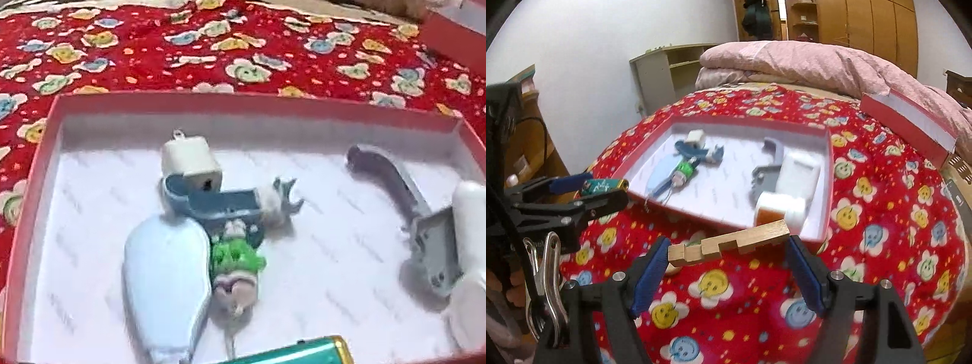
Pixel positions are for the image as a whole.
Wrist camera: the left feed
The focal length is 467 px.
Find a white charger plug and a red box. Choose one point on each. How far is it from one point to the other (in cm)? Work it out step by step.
White charger plug: pixel (190, 162), depth ≈ 24.1 cm
Red box: pixel (38, 185), depth ≈ 22.8 cm
Difference across the image ≈ 7.9 cm
Depth difference = 24.1 - 22.8 = 1.3 cm
Distance = √(difference across the image² + depth difference²) = √(7.9² + 1.3²) = 8.0 cm
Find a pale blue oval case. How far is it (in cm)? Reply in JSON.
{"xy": [164, 287], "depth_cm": 20.4}
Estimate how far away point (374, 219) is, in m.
0.26
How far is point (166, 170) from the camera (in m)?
0.25
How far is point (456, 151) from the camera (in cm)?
30.1
